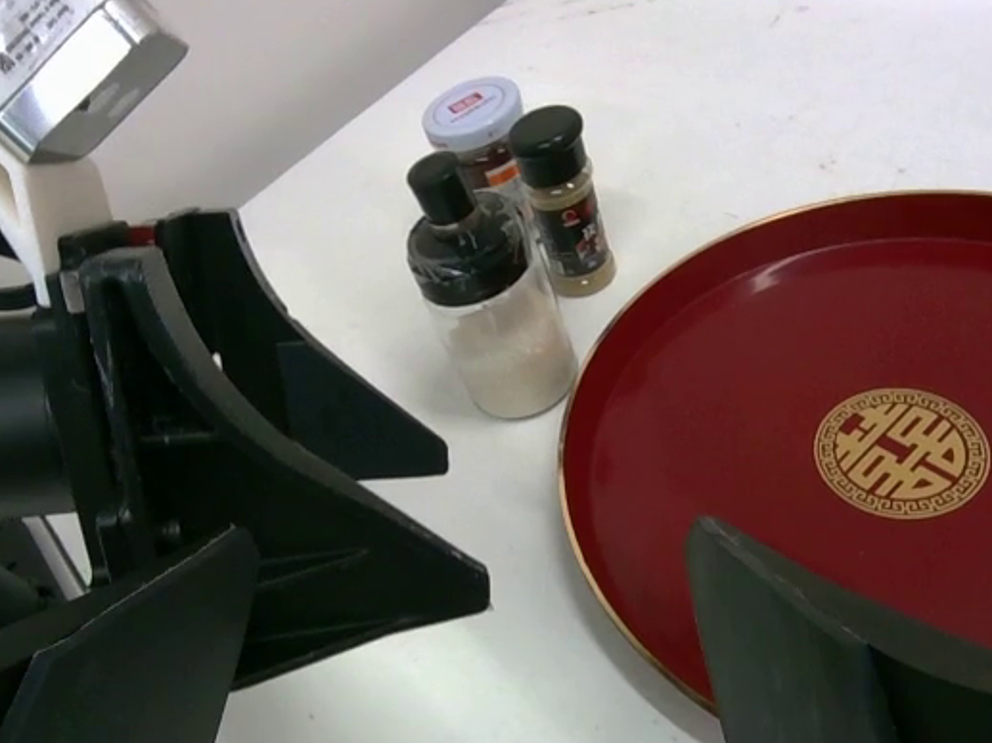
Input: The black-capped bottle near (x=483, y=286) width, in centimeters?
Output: 5.4 cm
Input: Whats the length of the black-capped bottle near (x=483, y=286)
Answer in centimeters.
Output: 14.5 cm
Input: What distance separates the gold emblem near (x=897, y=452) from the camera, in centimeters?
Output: 33.4 cm
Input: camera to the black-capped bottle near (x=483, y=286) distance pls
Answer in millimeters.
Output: 346 mm
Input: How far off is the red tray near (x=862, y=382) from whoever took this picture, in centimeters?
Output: 36.1 cm
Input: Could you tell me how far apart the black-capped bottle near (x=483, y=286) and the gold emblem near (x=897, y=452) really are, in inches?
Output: 7.9 in
